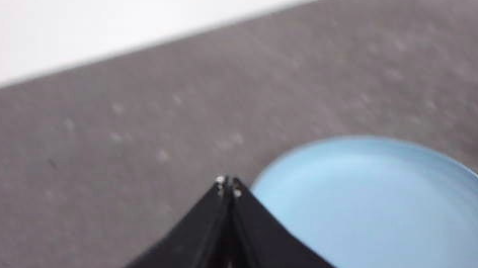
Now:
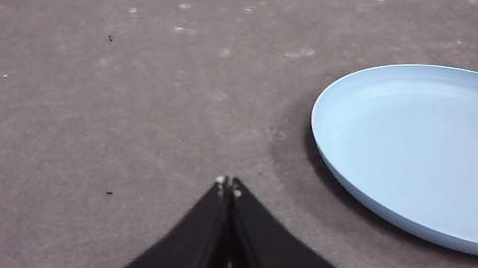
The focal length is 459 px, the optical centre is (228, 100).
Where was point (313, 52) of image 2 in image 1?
[242, 138]
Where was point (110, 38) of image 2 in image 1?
[53, 164]
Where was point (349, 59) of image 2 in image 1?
[274, 138]
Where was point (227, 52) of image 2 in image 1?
[165, 155]
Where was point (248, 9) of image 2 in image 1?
[178, 100]
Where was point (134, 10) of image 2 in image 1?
[70, 124]
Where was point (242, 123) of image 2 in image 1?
hidden
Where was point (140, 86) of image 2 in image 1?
[88, 215]
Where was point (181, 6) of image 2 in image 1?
[115, 109]
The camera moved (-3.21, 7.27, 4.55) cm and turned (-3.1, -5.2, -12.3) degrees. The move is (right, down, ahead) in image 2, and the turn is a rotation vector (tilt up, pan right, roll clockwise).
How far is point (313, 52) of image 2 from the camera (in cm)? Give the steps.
Match in image 1: (242, 138)
Lens distortion: small
Corrected for the turn = (242, 138) rotated by (3.1, 5.2, 12.3) degrees = (278, 120)
Shift in y = 120 - 52 = 68 px
Pixels from centre = 120 - 100 = 20 px
Depth = (focal length × move down - pixels from centre × move ahead) / shift = (459 × 7.27 - 20 × 4.55) / 68 = (3336.93 - 91) / 68 = 3245.93 / 68 = 47.7 cm
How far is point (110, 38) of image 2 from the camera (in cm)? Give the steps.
Match in image 1: (53, 164)
Lens distortion: small
Corrected for the turn = (53, 164) rotated by (3.1, 5.2, 12.3) degrees = (93, 104)
Shift in y = 104 - 38 = 66 px
Pixels from centre = 104 - 100 = 4 px
Depth = (focal length × move down - pixels from centre × move ahead) / shift = (459 × 7.27 - 4 × 4.55) / 66 = (3336.93 - 18.2) / 66 = 3318.73 / 66 = 50.3 cm
